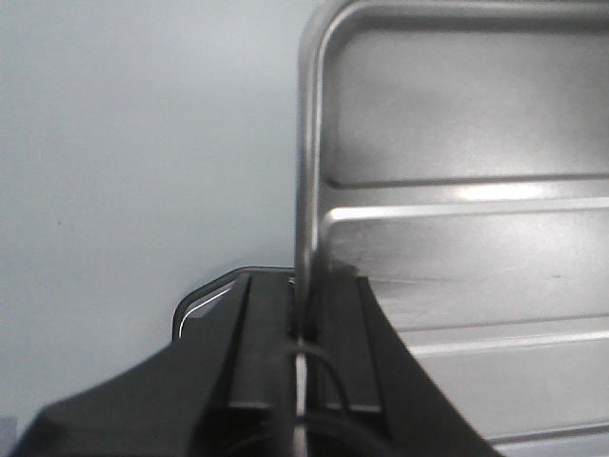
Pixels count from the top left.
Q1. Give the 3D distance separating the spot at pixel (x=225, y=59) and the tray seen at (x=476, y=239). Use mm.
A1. Roughly 878 mm

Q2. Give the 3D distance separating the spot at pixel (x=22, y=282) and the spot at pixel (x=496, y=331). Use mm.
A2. Roughly 1043 mm

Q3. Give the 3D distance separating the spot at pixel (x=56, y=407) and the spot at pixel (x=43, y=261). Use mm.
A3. Roughly 1049 mm

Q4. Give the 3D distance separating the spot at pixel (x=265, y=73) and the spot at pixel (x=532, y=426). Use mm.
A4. Roughly 883 mm

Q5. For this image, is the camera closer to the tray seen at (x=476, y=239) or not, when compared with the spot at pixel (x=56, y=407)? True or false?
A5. False

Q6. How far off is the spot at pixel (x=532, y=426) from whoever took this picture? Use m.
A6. Roughly 0.179 m

